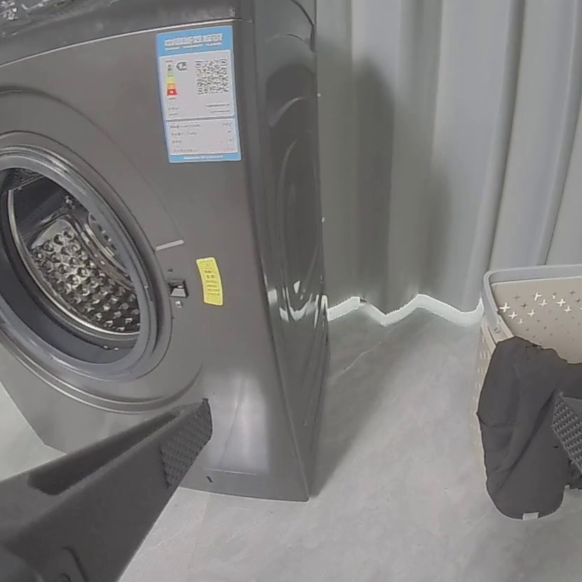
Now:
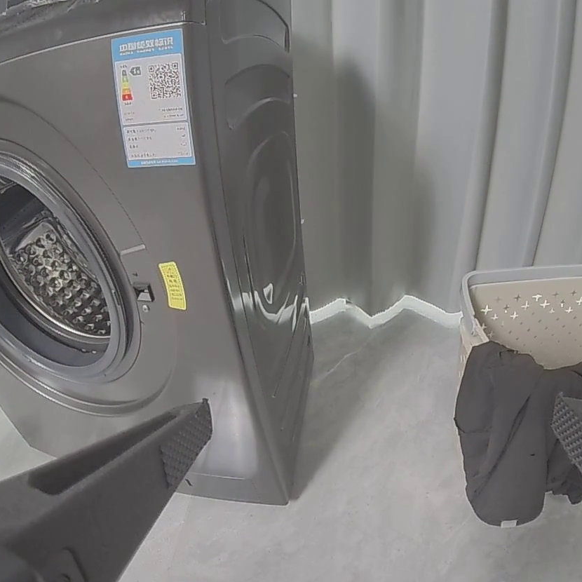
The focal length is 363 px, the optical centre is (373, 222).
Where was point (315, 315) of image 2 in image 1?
[331, 312]
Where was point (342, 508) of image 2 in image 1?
[362, 503]
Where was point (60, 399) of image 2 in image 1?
[82, 397]
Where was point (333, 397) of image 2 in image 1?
[350, 395]
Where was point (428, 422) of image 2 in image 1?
[444, 419]
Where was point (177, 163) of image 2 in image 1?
[222, 158]
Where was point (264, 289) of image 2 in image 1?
[294, 286]
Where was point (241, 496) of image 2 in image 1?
[261, 492]
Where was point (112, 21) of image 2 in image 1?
[158, 15]
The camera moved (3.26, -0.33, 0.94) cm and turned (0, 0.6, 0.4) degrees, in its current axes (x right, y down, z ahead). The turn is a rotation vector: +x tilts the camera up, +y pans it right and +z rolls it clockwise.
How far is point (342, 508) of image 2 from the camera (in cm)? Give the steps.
In image 1: (362, 503)
Lens distortion: too large to triangulate
Depth by eye ~ 53.5 cm
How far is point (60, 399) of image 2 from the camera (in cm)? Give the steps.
In image 1: (82, 397)
Lens distortion: too large to triangulate
Depth by eye ~ 42.4 cm
